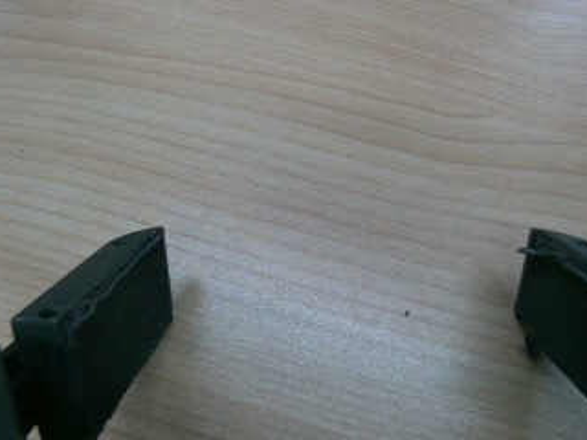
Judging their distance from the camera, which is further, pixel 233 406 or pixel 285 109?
pixel 285 109

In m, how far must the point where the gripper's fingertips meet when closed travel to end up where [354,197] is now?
0.014

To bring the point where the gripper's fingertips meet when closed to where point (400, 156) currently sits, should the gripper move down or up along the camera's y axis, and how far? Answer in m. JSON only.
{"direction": "up", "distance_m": 0.026}

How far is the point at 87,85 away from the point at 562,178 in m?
0.156

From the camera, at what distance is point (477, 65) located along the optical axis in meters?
0.137

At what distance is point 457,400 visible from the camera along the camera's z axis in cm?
8.8

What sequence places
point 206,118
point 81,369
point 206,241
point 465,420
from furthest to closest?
1. point 206,118
2. point 206,241
3. point 465,420
4. point 81,369

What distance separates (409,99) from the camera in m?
0.130

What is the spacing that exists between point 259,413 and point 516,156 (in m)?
0.103

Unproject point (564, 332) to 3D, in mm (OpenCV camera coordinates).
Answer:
(49, 20, 70)

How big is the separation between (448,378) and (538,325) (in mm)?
24

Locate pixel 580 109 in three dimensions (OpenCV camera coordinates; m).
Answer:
(0.095, -0.037, 0.127)

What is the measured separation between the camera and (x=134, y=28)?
15.2 cm

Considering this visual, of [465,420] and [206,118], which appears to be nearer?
[465,420]

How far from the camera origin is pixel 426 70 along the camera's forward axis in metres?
0.137

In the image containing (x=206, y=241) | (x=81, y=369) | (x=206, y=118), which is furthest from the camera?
(x=206, y=118)

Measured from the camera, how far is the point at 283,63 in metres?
0.140

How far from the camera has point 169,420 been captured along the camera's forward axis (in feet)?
0.291

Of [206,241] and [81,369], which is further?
[206,241]

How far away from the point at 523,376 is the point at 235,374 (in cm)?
6.7

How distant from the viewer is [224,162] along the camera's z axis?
0.121 metres

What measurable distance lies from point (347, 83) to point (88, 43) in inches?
3.78

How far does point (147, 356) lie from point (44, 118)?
0.315 feet

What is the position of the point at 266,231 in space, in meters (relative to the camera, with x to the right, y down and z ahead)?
(-0.007, 0.003, 0.110)

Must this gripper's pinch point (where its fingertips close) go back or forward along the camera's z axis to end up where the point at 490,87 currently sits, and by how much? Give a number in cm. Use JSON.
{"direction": "forward", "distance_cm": 2.0}

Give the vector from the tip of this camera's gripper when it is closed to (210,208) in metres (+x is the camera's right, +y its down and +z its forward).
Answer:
(-0.037, -0.010, 0.002)

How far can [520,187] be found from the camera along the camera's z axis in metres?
0.113
